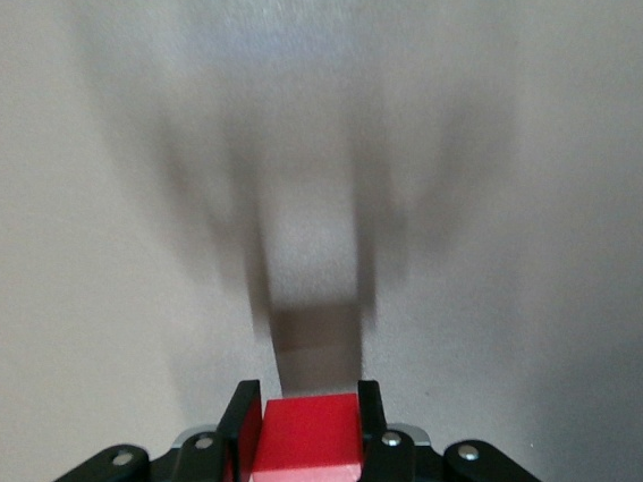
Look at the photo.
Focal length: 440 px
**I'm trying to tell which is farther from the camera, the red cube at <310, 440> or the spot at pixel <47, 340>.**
The spot at pixel <47, 340>

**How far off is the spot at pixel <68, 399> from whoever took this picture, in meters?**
Roughly 0.194 m

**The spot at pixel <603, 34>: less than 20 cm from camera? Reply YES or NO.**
YES

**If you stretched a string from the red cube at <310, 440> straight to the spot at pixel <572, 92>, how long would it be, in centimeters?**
Roughly 14.9 cm

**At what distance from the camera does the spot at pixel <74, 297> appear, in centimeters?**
Roughly 17.6 cm

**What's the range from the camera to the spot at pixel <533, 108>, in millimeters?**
Roughly 150 mm

